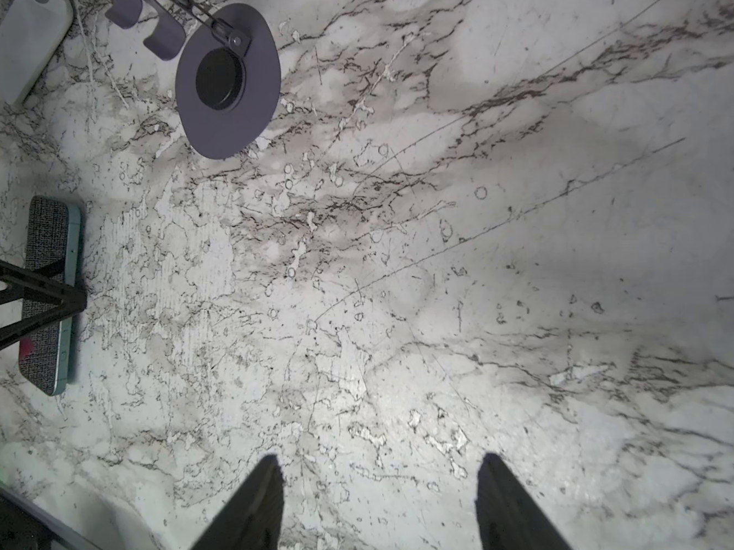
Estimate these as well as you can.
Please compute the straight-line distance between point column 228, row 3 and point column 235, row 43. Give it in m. around 0.03 meters
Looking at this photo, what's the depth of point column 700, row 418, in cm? around 14 centimeters
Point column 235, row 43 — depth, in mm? around 213 millimeters
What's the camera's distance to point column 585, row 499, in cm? around 15 centimeters
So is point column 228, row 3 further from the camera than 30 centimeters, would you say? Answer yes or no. no
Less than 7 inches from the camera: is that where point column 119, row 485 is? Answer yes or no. no
